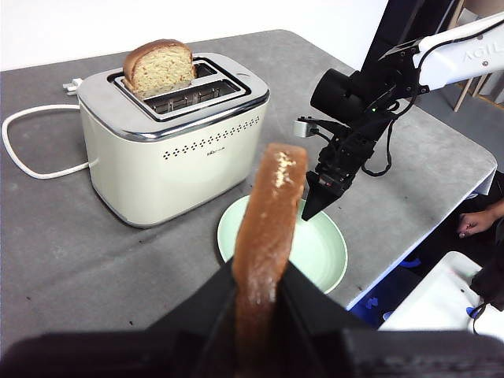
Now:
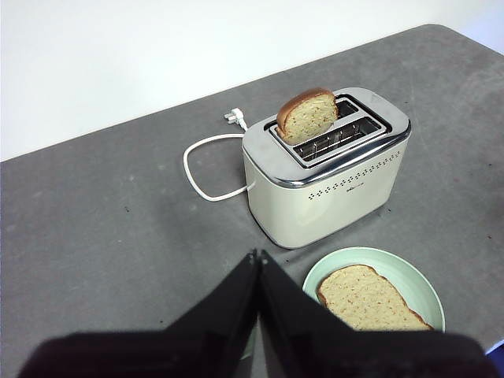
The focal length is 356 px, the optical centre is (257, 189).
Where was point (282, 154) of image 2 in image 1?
[129, 105]
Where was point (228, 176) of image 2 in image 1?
[65, 152]
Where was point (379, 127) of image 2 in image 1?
[239, 89]
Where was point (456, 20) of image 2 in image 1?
[303, 31]
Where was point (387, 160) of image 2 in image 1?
[248, 124]
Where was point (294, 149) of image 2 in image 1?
[146, 102]
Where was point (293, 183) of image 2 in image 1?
[143, 136]
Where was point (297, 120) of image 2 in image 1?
[148, 71]
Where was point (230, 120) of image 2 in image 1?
[70, 91]
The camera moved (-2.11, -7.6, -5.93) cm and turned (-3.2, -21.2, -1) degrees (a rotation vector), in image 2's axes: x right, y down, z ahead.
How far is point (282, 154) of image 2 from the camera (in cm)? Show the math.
In image 1: (129, 105)
Lens distortion: small
With the camera's turn undone = (129, 105) rotated by (3.2, 21.2, 1) degrees = (267, 88)
Shift in y = 88 - 154 = -66 px
Pixels from centre = 88 - 189 = -101 px
Depth = (focal length × move down - pixels from centre × move ahead) / shift = (356 × (-7.6) - (-101) × (-5.93)) / (-66) = (-2705.6 - 598.93) / (-66) = -3304.53 / (-66) = 50.1 cm
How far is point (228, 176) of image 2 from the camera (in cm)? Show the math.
In image 1: (65, 152)
Lens distortion: small
With the camera's turn undone = (65, 152) rotated by (3.2, 21.2, 1) degrees = (212, 135)
Shift in y = 135 - 176 = -41 px
Pixels from centre = 135 - 189 = -54 px
Depth = (focal length × move down - pixels from centre × move ahead) / shift = (356 × (-7.6) - (-54) × (-5.93)) / (-41) = (-2705.6 - 320.22) / (-41) = -3025.82 / (-41) = 73.8 cm
